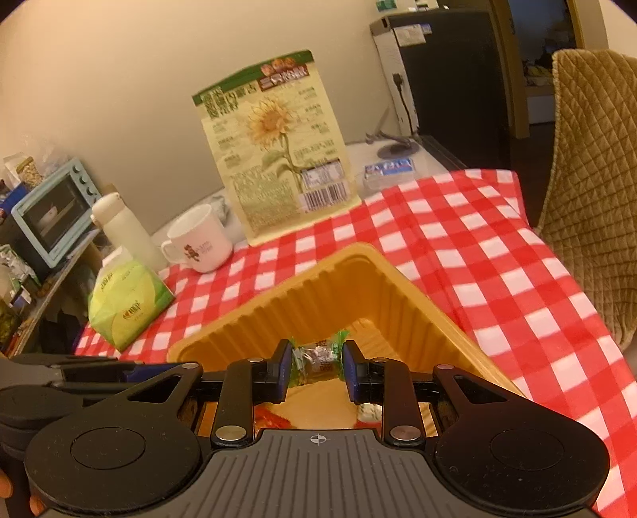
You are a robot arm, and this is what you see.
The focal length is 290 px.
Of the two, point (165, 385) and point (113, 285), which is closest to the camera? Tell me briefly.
Of point (165, 385) and point (113, 285), nearest the camera position is point (165, 385).
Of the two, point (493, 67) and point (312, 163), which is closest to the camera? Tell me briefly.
Of point (493, 67) and point (312, 163), nearest the camera position is point (312, 163).
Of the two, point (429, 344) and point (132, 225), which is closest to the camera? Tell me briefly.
Of point (429, 344) and point (132, 225), nearest the camera position is point (429, 344).
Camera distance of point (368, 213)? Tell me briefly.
Point (368, 213) lies at roughly 41.8 cm from the camera.
